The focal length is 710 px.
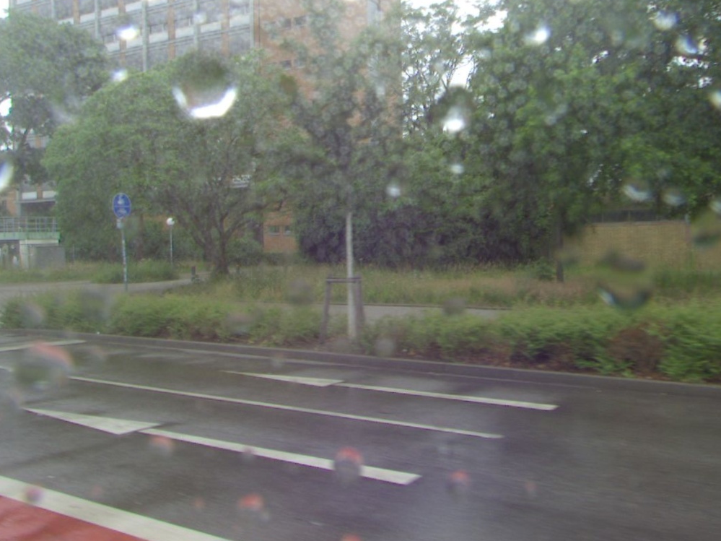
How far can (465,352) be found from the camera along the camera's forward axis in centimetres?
1024

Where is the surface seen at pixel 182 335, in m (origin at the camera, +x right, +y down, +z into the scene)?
(-3.40, 1.19, 13.60)

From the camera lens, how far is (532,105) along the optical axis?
13953mm

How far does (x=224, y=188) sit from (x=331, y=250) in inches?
323

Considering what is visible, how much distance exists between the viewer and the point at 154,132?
2284 centimetres

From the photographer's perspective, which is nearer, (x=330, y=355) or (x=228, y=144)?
(x=330, y=355)

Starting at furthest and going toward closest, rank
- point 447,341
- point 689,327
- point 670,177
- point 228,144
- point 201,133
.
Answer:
1. point 201,133
2. point 228,144
3. point 670,177
4. point 447,341
5. point 689,327

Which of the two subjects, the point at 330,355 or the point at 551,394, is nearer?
the point at 551,394

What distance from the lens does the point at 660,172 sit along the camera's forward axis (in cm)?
1577

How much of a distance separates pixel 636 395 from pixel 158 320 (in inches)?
355

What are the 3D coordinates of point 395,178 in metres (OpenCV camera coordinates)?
(1.31, -3.29, 26.39)

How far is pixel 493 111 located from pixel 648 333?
28.4 ft

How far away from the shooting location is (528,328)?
379 inches

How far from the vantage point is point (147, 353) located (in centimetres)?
1186

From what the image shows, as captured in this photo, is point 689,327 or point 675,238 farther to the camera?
point 675,238

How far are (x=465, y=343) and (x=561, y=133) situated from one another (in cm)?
554

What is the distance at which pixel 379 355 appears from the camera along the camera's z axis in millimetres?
10899

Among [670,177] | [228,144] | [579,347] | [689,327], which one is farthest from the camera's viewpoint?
[228,144]

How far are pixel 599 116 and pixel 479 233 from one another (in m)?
15.2

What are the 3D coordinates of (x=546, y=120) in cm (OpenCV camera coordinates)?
(358, -275, 1350)

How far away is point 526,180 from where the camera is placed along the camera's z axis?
55.7 ft

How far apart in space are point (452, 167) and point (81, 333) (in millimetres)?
15849

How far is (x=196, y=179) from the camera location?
90.1ft
